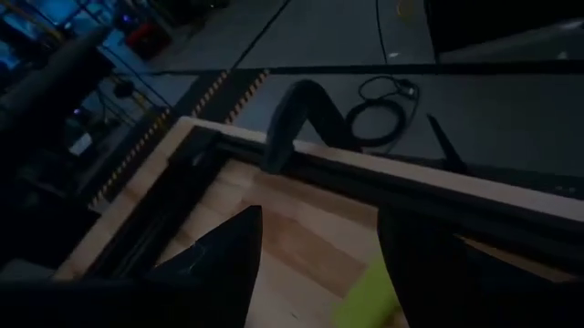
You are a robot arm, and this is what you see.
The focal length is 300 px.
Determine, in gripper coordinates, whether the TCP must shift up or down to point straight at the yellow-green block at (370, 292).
down
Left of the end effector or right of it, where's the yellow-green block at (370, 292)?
right
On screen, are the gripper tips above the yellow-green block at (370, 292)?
yes
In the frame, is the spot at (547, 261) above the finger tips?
no
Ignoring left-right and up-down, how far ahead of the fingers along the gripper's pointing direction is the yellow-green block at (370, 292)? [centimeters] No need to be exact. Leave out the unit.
4
